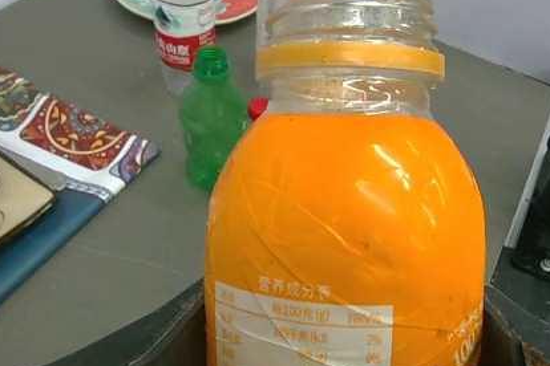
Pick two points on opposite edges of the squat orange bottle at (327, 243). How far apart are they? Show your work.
True span ~ 5.4 cm
Opposite edges: (206, 243), (485, 243)
Apparent span = 485 - 206 = 279 px
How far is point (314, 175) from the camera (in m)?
0.09
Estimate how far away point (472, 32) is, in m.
0.81
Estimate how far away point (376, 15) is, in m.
0.10
